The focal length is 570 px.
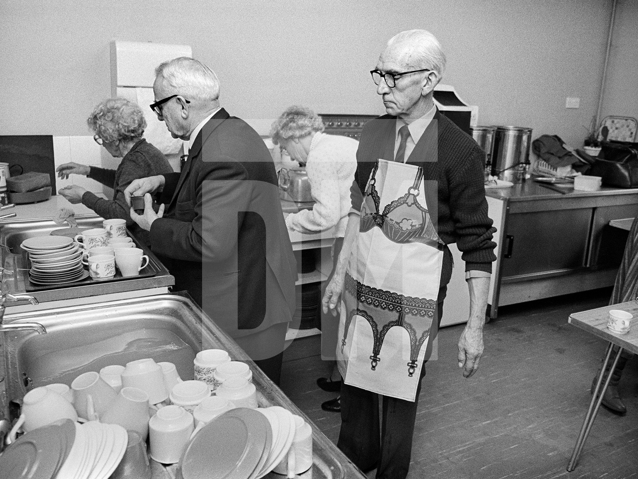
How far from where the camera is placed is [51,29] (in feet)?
9.47

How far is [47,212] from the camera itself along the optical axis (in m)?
2.59

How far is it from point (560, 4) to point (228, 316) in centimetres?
408

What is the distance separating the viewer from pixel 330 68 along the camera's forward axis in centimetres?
370

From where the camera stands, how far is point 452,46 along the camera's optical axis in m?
4.14

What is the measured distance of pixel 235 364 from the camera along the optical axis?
112 cm

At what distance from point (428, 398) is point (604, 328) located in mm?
1045

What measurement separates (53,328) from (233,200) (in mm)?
571

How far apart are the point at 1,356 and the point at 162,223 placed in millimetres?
602

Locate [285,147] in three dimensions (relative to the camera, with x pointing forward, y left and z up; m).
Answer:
(2.74, 0.16, 0.44)

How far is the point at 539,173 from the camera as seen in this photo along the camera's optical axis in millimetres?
4482

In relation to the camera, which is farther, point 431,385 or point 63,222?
point 431,385

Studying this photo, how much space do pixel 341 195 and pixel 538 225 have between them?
5.71ft

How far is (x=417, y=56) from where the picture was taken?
1.59 m

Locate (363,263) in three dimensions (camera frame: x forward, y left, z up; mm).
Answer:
(1817, -140, -76)

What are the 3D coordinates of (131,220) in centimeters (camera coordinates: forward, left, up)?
(231, 75, 8)

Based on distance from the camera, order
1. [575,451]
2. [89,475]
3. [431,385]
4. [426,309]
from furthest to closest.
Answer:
1. [431,385]
2. [575,451]
3. [426,309]
4. [89,475]

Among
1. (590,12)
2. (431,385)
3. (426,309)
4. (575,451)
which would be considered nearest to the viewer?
(426,309)

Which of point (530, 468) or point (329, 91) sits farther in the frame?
point (329, 91)

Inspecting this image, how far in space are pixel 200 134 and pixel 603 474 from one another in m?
1.97

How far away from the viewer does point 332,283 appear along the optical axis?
6.53ft

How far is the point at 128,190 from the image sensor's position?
198cm

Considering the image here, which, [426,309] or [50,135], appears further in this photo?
[50,135]
